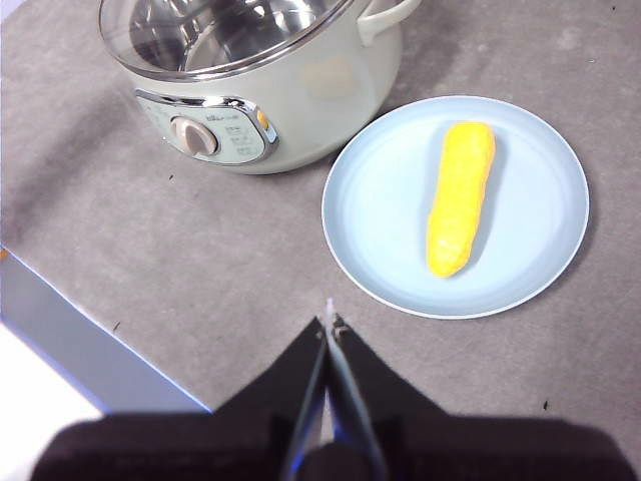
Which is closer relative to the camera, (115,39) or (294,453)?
(294,453)

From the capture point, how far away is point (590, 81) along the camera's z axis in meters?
0.396

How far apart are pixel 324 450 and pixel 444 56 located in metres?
0.446

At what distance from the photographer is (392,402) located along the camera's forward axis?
0.083 metres

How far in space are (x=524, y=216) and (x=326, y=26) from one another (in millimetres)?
204

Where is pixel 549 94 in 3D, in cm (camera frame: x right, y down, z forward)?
(19.5, -12.8, 40.1)

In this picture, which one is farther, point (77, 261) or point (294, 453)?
point (77, 261)

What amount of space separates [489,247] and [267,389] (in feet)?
0.965

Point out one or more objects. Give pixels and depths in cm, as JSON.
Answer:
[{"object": "corn", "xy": [460, 196], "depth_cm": 33.6}, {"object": "plate", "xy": [371, 214], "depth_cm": 38.3}, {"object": "steamer", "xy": [331, 90], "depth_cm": 35.1}]

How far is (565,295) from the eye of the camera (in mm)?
322

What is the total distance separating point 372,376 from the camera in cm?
9.3

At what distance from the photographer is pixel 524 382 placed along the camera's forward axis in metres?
0.303

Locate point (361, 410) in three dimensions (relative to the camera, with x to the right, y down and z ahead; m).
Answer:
(0.006, 0.031, 0.081)

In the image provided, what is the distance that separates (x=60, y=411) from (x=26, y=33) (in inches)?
22.70

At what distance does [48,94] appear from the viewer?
579mm

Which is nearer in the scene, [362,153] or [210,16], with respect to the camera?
[362,153]

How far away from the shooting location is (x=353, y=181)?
39.7 cm

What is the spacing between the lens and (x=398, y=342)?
1.095ft
